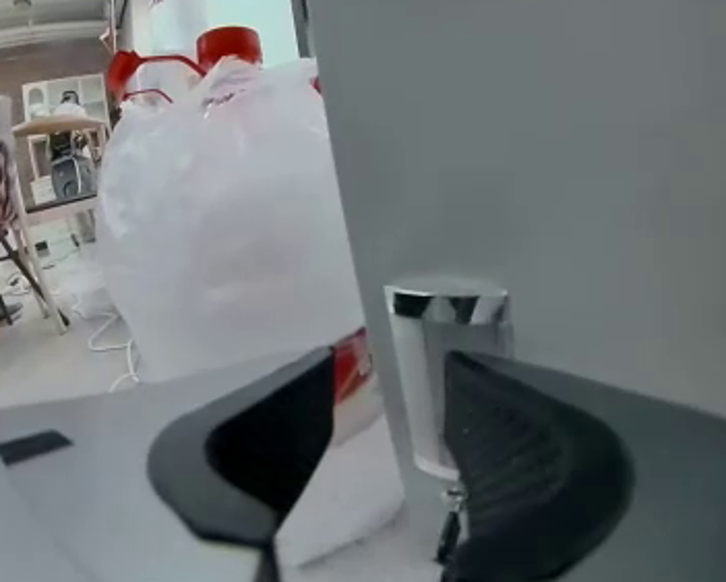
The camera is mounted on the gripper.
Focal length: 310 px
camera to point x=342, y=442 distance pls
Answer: 29.0 cm
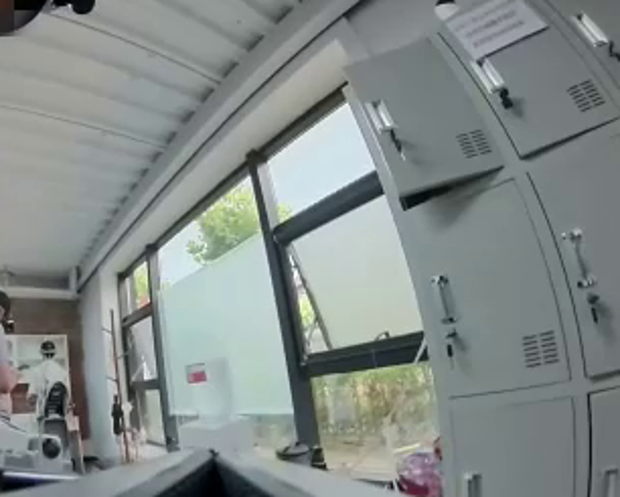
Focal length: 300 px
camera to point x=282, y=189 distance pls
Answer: 223.7 cm
